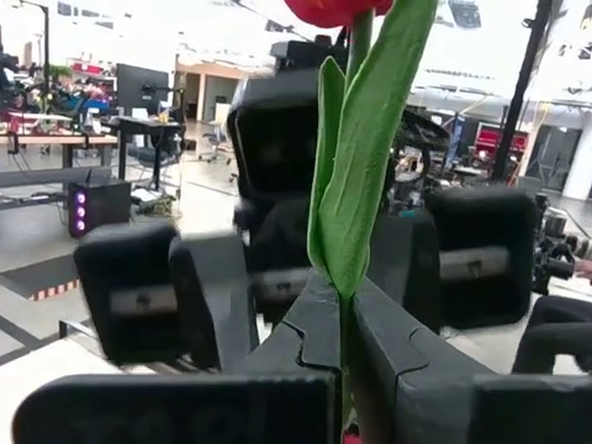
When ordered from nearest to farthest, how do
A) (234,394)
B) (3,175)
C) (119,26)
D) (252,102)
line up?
(234,394) → (252,102) → (3,175) → (119,26)

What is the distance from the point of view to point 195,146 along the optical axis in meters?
5.313

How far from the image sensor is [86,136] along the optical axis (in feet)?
11.326

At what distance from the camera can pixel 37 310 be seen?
236.5cm

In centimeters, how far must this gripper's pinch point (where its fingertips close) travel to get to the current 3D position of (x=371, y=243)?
4.4

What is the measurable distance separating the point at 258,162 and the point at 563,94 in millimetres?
5196

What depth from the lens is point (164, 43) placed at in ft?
16.413

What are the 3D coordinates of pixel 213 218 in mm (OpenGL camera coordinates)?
(-886, 32, -4375)

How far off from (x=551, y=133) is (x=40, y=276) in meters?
5.049

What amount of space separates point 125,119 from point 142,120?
0.571 feet

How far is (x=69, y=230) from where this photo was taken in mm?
3487

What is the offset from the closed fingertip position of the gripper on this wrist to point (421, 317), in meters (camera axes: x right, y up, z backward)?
(0.034, -0.017, -0.042)

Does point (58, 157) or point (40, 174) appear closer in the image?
point (40, 174)

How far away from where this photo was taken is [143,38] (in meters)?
4.986

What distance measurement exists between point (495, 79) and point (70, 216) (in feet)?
14.779

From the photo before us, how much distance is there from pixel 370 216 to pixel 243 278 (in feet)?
0.242

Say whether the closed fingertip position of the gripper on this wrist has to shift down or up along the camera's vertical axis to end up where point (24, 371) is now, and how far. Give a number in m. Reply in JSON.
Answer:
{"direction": "down", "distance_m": 0.169}

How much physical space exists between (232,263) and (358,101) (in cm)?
8.6

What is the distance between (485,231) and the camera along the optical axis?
0.535 ft

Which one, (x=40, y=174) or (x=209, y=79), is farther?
(x=209, y=79)

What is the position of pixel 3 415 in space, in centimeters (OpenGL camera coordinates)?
(-32.1, -21.2, -44.2)

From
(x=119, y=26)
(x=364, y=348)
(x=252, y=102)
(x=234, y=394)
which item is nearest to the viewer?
(x=234, y=394)

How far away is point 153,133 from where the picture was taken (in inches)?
164.71

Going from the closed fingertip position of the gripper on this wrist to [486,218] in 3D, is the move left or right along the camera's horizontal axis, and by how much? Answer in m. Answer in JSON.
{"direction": "right", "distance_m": 0.065}

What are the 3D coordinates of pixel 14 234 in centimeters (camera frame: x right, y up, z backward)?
(-229.1, -10.6, -329.5)

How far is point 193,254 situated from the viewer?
15.3 cm

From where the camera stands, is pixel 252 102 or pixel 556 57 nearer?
pixel 252 102
